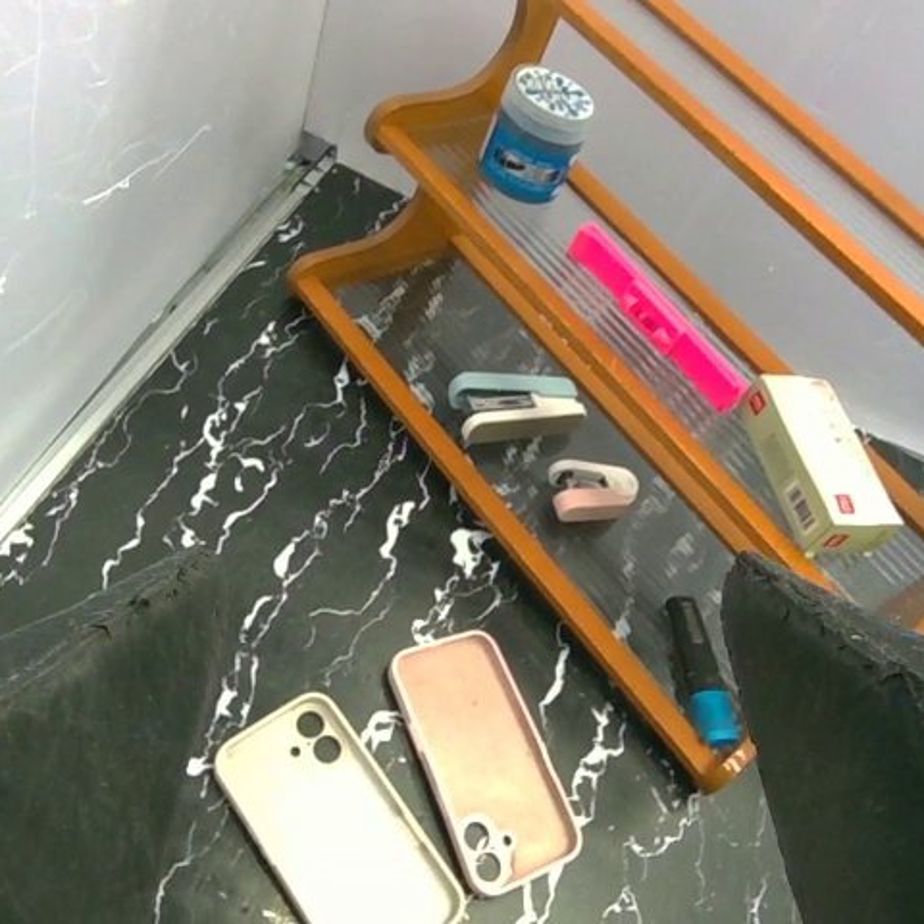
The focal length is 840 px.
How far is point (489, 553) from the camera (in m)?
0.598
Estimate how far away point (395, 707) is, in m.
0.508
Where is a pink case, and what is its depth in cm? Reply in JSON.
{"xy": [486, 757], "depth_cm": 50.5}
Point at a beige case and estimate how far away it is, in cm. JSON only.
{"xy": [330, 809], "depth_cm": 46.1}
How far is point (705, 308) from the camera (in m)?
0.592
